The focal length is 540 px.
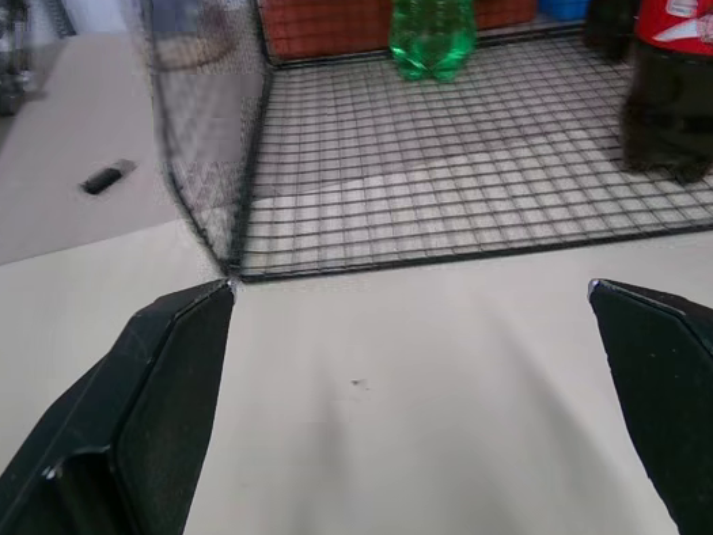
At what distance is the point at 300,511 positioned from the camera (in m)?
0.168

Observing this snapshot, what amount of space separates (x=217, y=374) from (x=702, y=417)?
76 millimetres

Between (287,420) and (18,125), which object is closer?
(287,420)

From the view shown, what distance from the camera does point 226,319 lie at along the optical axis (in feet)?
0.328

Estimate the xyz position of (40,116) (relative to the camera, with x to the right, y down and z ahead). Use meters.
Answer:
(-0.255, -0.122, 0.435)

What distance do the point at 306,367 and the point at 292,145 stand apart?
179 mm

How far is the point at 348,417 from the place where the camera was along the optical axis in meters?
0.192

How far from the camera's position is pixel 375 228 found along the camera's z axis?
272 millimetres

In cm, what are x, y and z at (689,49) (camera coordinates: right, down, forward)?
(14.3, -9.4, 22.6)

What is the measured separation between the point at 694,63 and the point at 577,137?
0.087 meters

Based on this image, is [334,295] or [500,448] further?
[334,295]

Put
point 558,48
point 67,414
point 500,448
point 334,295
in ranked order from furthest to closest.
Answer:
point 558,48
point 334,295
point 500,448
point 67,414

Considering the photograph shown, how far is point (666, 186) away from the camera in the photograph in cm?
26.9

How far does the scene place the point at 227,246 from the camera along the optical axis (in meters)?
0.270

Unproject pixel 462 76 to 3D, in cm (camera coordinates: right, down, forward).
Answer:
(7.8, -14.1, 39.5)

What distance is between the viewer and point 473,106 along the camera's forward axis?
1.174 ft

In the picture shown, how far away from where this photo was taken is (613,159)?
0.958 ft

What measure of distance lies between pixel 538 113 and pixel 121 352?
32.4cm

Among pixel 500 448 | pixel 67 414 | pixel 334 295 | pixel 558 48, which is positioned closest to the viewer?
pixel 67 414

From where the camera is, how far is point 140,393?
0.065 meters

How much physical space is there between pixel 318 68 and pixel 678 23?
0.278 m

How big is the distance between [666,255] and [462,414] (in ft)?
0.408

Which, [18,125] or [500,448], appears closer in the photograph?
[500,448]
